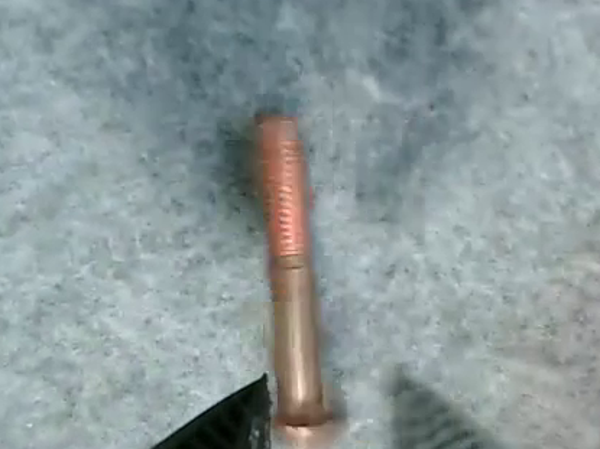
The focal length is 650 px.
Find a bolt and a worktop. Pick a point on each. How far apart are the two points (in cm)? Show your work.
Bolt: pixel (285, 243), depth: about 13.9 cm
Worktop: pixel (22, 243), depth: about 13.3 cm
Offset in the image plane: about 5.3 cm
Depth offset = 13.9 - 13.3 = 0.6 cm
Straight-line distance = sqrt(offset in the image plane^2 + depth offset^2) = sqrt(5.3^2 + 0.6^2) = 5.3 cm
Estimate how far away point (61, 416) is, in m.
0.151
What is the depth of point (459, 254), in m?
0.151
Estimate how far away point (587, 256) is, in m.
0.157
